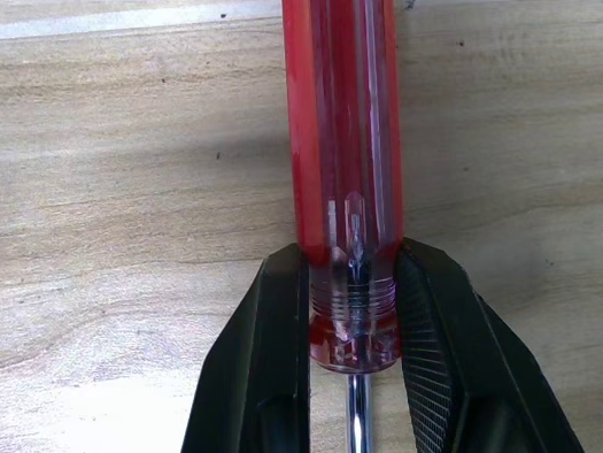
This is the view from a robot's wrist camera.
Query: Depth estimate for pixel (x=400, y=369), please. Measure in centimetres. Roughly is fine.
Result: ~11 cm
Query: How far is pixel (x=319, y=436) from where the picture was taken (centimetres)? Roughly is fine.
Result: ~11 cm
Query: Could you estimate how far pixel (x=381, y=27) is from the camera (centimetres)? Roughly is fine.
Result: ~8 cm
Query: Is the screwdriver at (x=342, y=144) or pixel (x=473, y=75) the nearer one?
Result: the screwdriver at (x=342, y=144)
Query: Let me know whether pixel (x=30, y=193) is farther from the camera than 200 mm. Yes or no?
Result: no
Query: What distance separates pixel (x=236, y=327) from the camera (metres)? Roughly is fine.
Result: ~0.07 m
